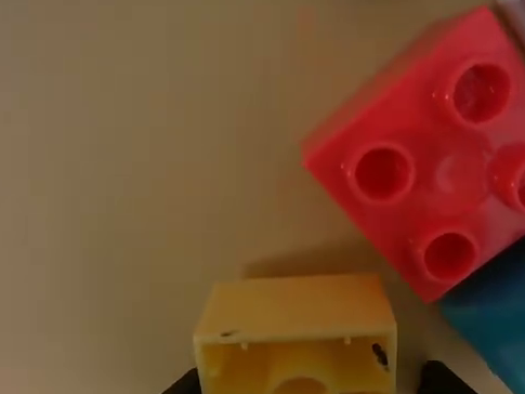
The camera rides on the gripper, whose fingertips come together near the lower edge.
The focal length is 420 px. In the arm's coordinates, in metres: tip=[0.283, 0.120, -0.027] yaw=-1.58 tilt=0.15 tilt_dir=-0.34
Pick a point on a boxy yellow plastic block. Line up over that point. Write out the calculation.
Boxy yellow plastic block: pixel (296, 304)
Spot straight below the gripper: (316, 388)
Error right in the image ≈ -0.004 m
Error up in the image ≈ 0.027 m
Image right, in the arm's axes = (cos(yaw), sin(yaw)) = (cos(-1.58), sin(-1.58)) = (-0.009, -1.000)
Image up, in the arm's axes = (-sin(yaw), cos(yaw)) = (1.000, -0.009)
Move = error right × image right + error up × image up = -0.004 × (-0.009, -1.000) + 0.027 × (1.000, -0.009) = (0.027, 0.004) m
Target = tip + move = (0.283, 0.120) + (0.027, 0.004) = (0.310, 0.124) m
Length of the move = √(0.027² + 0.004²) = 0.027 m
Lined up already (within 0.02 m)? 0.027 ≥ 0.02, so no
